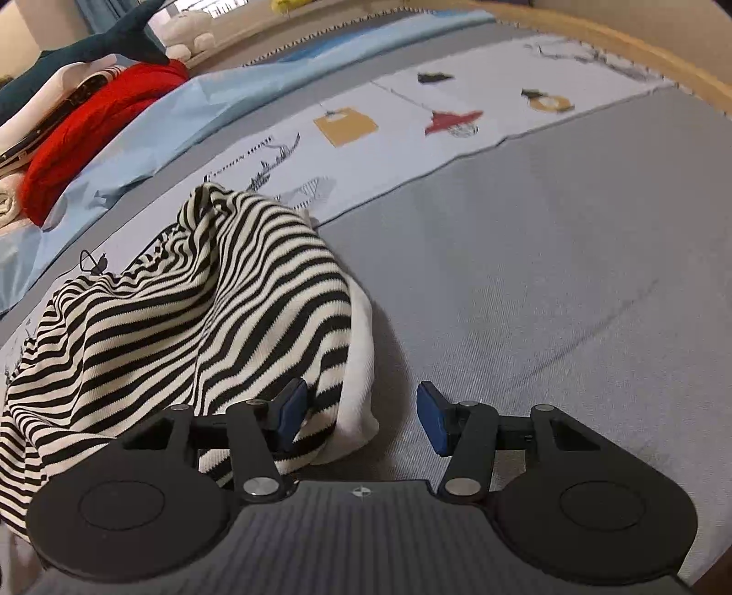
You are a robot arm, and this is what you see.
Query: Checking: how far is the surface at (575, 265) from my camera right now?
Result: approximately 19.7cm
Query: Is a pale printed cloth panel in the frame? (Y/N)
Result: Y
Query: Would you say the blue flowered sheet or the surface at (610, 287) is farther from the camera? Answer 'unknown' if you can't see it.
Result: unknown
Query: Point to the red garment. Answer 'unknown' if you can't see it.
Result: (92, 133)
